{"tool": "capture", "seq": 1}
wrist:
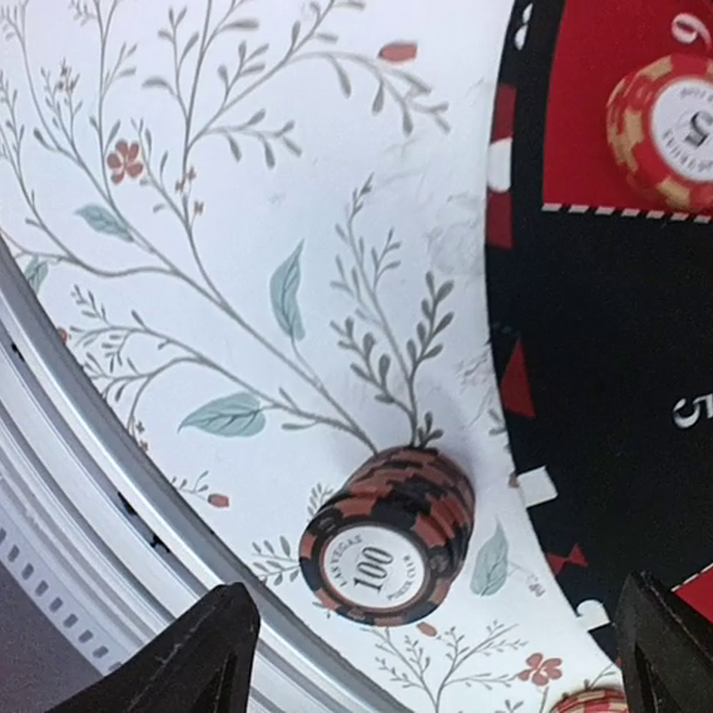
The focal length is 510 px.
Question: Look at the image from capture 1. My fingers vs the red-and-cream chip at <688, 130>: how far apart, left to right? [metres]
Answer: right by 0.063 metres

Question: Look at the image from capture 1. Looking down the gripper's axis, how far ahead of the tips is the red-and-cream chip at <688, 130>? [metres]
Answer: 0.055 metres

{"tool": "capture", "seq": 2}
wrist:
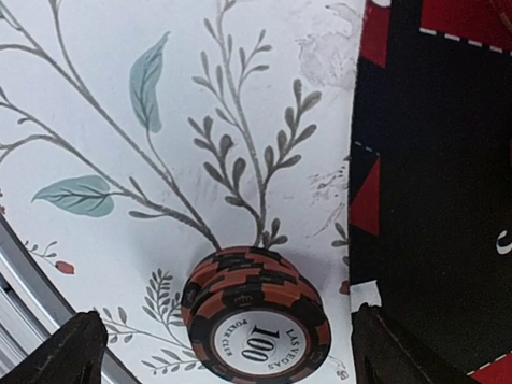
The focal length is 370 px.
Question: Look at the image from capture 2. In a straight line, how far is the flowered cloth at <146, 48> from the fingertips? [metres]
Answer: 0.083 metres

